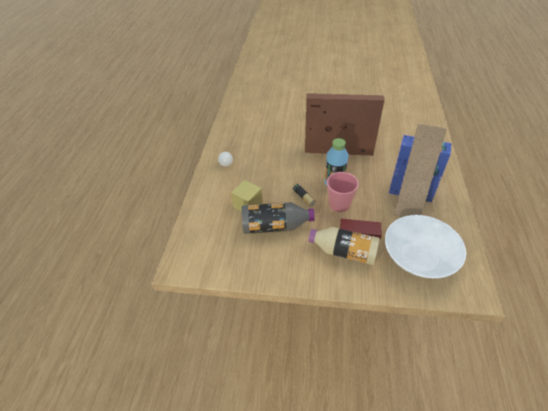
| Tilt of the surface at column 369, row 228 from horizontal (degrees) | 0 |
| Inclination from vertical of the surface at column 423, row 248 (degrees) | 90 |
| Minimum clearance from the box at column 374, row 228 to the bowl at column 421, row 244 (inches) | 1.0 |
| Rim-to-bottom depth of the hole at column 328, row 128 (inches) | 0.4 |
